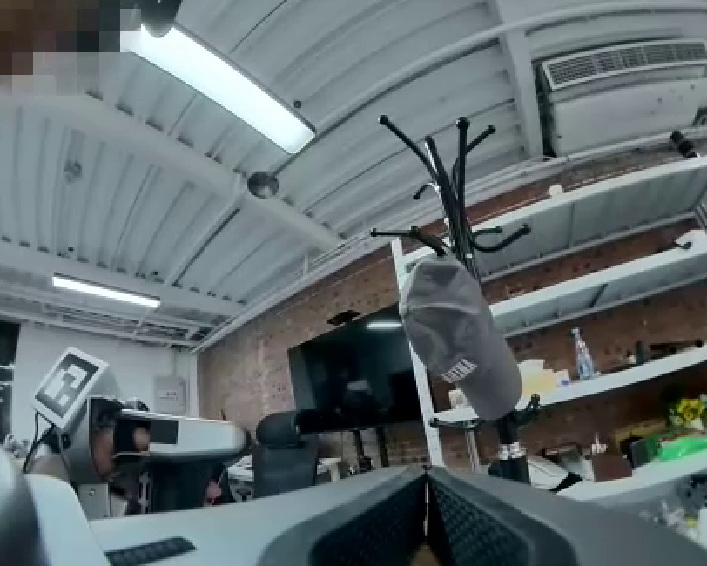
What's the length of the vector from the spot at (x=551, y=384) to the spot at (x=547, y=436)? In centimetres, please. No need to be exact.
~68 cm
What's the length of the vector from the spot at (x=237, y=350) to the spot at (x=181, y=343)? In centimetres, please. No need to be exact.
~147 cm
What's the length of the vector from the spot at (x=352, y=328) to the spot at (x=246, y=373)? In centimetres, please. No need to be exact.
~227 cm
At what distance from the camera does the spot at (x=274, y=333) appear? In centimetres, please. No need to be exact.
~316 cm
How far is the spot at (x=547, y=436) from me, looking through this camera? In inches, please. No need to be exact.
~43 in
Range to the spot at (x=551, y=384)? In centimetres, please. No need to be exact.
~81 cm
